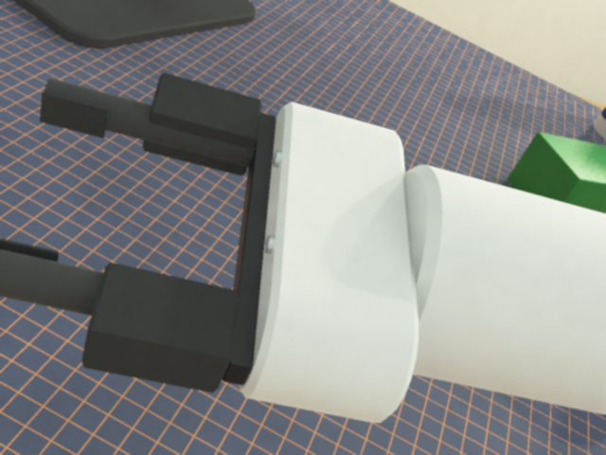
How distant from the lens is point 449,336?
201mm

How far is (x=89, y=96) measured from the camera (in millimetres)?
225

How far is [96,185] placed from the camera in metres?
0.42

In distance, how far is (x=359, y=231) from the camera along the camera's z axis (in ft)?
0.67

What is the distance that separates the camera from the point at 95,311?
173mm

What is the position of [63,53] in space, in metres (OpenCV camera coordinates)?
(-0.165, -0.120, 0.518)

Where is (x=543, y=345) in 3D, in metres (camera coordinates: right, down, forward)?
(0.066, 0.032, 0.205)

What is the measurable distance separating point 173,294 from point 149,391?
0.512 ft

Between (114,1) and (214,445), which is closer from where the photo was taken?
(214,445)

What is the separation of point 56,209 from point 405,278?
0.25 metres

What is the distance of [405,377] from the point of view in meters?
0.18

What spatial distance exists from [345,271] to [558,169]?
0.43 meters

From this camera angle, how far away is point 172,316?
0.585ft

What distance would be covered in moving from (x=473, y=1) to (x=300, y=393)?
3810 millimetres

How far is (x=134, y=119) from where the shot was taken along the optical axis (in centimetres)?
22.7

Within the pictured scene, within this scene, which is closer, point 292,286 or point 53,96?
point 292,286

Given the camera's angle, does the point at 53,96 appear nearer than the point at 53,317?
Yes
